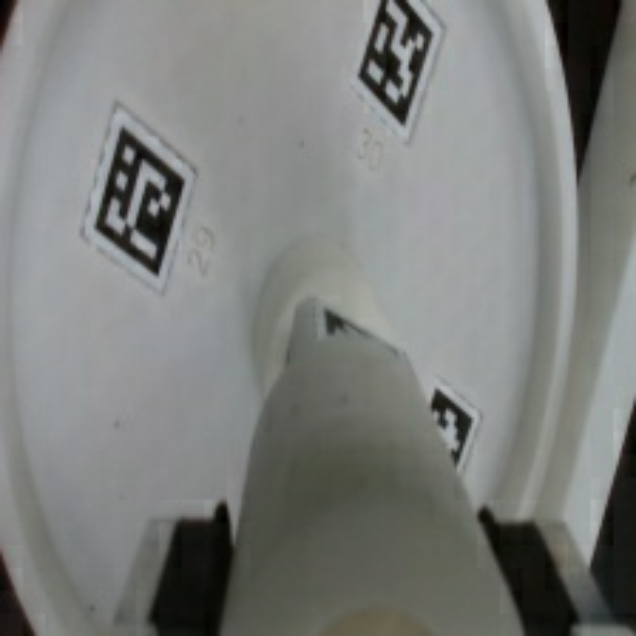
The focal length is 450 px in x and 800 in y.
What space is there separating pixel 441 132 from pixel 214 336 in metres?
0.089

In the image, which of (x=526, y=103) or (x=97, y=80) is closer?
(x=97, y=80)

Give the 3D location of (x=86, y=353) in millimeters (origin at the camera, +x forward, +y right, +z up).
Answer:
(141, -74, -7)

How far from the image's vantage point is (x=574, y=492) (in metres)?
0.171

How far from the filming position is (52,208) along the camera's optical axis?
0.433 feet

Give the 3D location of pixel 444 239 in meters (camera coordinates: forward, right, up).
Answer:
(0.168, 0.046, 0.015)

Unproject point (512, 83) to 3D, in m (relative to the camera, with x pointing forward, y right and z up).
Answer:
(0.163, 0.069, 0.047)

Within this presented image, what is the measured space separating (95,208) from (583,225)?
0.577 ft

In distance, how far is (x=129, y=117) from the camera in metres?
0.134

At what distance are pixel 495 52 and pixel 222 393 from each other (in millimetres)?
117

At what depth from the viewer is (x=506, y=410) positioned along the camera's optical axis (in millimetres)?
185

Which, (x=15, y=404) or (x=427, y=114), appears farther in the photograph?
(x=427, y=114)

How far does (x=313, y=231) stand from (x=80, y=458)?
8.6 centimetres

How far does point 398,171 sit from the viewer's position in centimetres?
15.9

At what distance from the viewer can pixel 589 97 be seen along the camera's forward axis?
17.7 cm

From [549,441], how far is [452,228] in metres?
0.063

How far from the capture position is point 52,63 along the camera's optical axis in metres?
0.125

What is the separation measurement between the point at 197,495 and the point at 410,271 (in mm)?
89

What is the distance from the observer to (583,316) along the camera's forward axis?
0.172 m

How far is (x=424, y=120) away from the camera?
0.158m
